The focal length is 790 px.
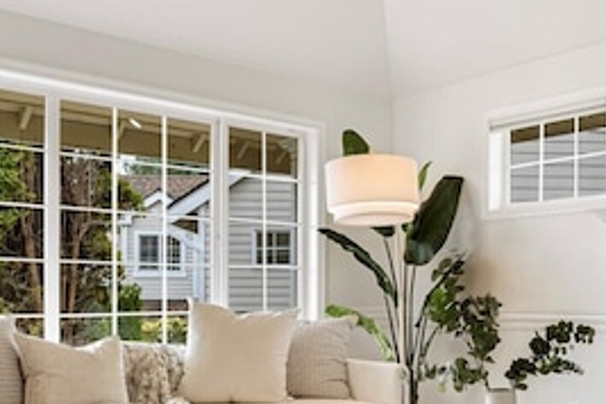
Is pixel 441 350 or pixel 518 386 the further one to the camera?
pixel 441 350

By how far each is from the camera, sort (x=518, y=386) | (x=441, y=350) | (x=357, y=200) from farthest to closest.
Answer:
(x=441, y=350), (x=518, y=386), (x=357, y=200)

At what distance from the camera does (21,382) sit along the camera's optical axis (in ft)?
11.5

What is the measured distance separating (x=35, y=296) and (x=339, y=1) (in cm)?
231

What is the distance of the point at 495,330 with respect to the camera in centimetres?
445

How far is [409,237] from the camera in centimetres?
488

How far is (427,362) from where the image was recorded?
200 inches

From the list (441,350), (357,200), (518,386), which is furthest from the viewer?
(441,350)

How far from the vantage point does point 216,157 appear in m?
4.93

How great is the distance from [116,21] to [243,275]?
1.54m

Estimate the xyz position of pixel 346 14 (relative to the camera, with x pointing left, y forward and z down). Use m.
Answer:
(-0.28, 4.89, -1.10)

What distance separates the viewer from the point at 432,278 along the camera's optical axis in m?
5.06

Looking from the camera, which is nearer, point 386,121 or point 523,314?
point 523,314

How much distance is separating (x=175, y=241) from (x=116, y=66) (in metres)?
0.97

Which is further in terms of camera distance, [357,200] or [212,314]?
[212,314]

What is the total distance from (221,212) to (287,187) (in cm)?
52

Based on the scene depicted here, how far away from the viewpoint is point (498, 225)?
4717mm

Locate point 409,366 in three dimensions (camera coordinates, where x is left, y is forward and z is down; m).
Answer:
(-0.67, 4.92, 1.04)

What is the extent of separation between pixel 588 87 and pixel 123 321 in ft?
9.32

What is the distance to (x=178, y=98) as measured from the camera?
4.69 metres

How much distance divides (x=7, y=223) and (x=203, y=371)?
3.92 ft

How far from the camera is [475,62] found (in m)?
4.85

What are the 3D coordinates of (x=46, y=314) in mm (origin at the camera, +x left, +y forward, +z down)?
(1255, 4273, 584)
